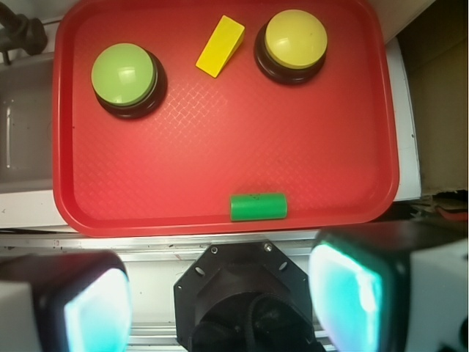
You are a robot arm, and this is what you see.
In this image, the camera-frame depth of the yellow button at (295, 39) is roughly 256 mm.
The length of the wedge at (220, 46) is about 67 mm.
